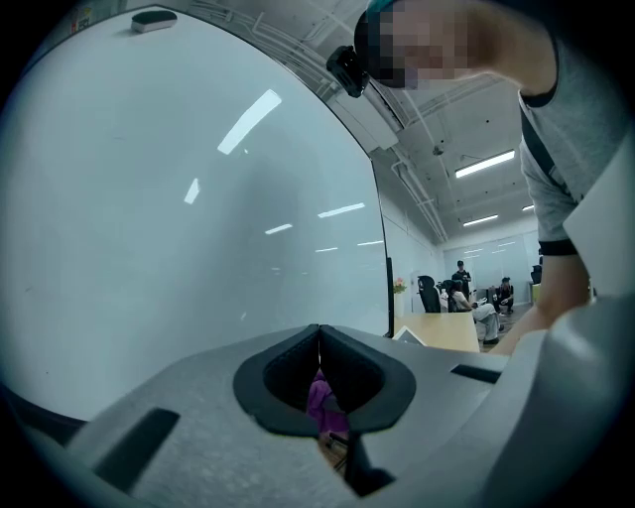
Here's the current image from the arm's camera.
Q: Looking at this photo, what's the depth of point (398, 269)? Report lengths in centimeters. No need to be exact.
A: 225
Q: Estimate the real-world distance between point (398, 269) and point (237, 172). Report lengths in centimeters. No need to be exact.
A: 255
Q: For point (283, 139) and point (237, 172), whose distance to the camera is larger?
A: point (283, 139)
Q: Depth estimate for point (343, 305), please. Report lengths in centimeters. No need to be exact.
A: 34
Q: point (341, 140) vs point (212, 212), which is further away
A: point (341, 140)
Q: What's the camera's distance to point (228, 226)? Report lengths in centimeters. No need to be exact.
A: 18
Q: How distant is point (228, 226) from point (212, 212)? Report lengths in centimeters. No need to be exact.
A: 3
